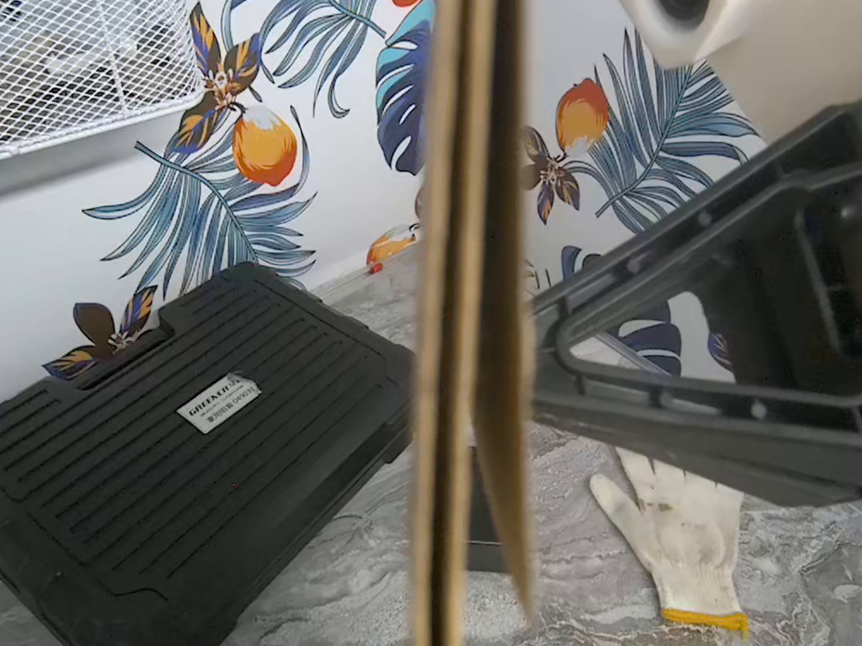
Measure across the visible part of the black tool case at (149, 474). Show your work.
True size ~ 35.4 cm
Opposite edges: (21, 598), (324, 306)
Size in the image = sqrt((324 - 21)**2 + (598 - 306)**2) = 421 px
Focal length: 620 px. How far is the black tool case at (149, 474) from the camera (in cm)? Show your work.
Depth = focal length * true size / size in the image = 620 * 35.4 / 421 = 52.1 cm
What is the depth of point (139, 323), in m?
0.654
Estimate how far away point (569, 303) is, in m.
0.128
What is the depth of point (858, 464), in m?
0.109
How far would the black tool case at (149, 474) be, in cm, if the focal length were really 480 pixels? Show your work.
Depth = focal length * true size / size in the image = 480 * 35.4 / 421 = 40.4 cm
